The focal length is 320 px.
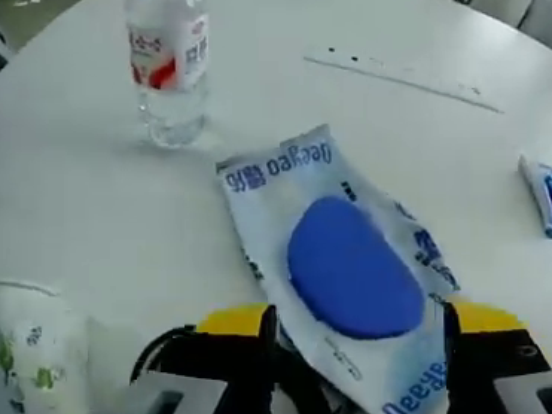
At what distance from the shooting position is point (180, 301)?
0.19 meters

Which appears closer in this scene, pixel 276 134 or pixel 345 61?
pixel 276 134

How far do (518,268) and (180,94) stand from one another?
12.31 inches

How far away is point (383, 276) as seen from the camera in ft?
0.65

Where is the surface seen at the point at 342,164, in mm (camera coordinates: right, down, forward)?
(54, -34, 248)

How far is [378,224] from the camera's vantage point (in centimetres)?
22.3

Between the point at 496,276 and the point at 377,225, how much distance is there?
11.7cm

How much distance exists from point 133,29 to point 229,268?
0.541 ft

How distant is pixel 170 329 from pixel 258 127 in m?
0.18

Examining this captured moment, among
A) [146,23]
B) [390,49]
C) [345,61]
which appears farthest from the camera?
[390,49]

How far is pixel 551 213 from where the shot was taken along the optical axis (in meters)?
0.23

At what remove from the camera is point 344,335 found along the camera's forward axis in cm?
17.9

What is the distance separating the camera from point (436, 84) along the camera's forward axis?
36.1 centimetres

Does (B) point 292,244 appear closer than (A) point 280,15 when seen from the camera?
Yes

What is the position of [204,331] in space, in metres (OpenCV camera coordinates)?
(-0.025, 0.041, 0.097)

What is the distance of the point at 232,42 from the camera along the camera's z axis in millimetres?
353

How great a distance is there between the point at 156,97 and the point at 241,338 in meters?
0.17

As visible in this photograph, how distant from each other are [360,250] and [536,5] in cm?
140.0

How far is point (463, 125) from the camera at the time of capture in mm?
319

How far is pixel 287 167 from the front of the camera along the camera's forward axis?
0.759ft

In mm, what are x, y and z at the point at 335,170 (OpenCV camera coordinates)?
(47, -29, 245)

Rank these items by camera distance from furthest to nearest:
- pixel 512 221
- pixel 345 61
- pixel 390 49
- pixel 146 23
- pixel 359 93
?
pixel 390 49 > pixel 345 61 > pixel 359 93 > pixel 512 221 > pixel 146 23

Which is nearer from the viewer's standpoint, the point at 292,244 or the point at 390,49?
the point at 292,244
